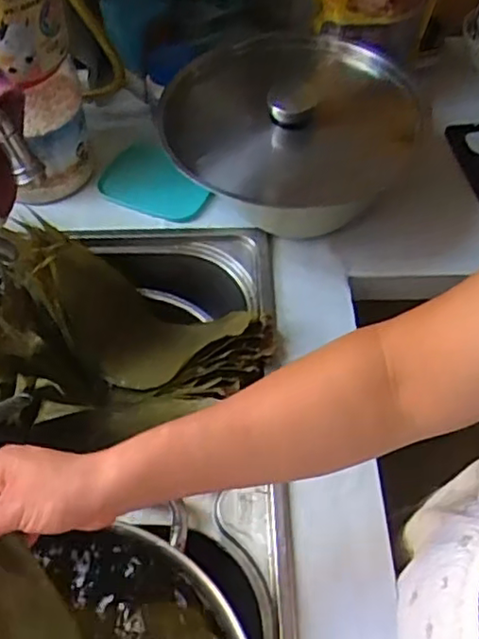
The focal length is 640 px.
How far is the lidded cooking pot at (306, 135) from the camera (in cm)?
80.5
